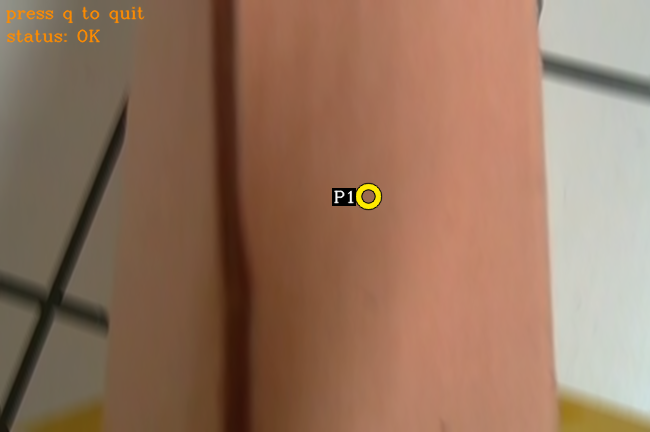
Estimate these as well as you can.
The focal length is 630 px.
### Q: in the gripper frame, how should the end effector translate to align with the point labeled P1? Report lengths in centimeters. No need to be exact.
Right 0 cm, up 5 cm

